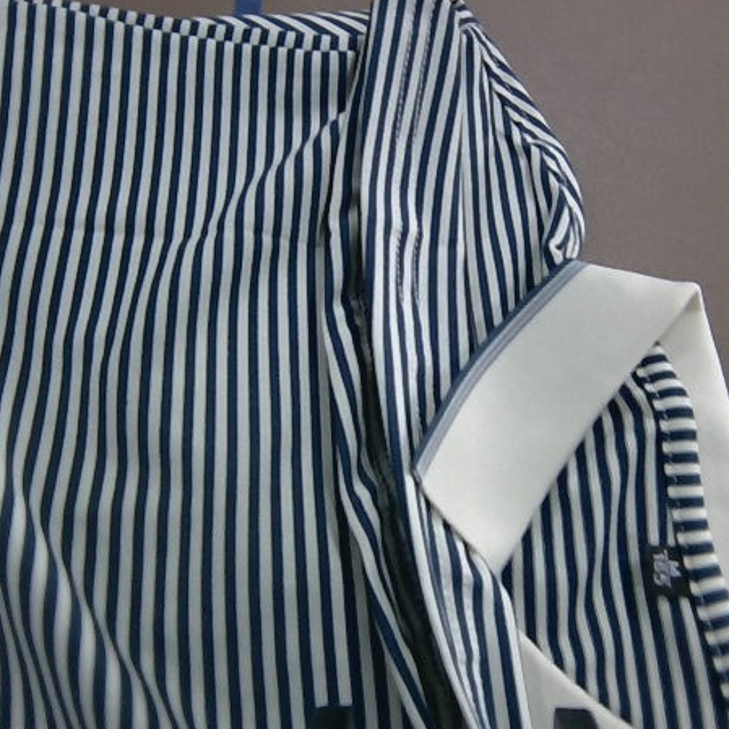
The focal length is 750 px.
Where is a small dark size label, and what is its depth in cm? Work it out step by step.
Pixel: (664, 567)
Edge pixels: (667, 546), (667, 595)
Span in pixels = 595 - 546 = 49 px
Physical span: about 1.3 cm
Distance from the camera = focal length * physical span / span in pixels = 750 * 1.3 / 49 = 19.9 cm
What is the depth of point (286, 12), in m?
0.292
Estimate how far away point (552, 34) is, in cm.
30.4
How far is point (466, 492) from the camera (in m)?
0.209
